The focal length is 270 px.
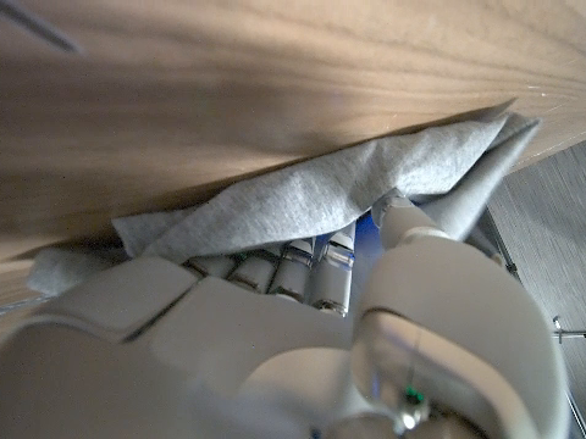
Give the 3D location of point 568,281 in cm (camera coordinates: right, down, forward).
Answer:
(163.6, 33.9, 150.0)

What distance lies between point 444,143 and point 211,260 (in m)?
0.110

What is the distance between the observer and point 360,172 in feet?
0.367

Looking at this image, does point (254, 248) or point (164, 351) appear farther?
point (254, 248)

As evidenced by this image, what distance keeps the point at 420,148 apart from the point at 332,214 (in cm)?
4.9

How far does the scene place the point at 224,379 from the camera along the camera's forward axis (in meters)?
0.058

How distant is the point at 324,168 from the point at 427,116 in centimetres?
6.0

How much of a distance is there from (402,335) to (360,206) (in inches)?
2.69

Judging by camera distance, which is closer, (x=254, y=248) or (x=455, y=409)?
(x=455, y=409)

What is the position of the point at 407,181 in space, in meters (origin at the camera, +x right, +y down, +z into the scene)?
(0.050, -0.015, 0.116)

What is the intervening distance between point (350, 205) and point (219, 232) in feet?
0.172

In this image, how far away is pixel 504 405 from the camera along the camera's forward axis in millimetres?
43

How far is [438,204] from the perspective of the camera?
14.1cm

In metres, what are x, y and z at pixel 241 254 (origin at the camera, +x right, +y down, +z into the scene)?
(-0.020, 0.013, 0.105)

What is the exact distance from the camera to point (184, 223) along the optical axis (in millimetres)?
97

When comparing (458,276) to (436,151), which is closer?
(458,276)

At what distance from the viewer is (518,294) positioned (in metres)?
0.056

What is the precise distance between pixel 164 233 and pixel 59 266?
4.3 cm

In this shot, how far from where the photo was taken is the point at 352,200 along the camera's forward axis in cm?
11.0

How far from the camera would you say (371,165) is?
0.113 meters

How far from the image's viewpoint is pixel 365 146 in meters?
0.115
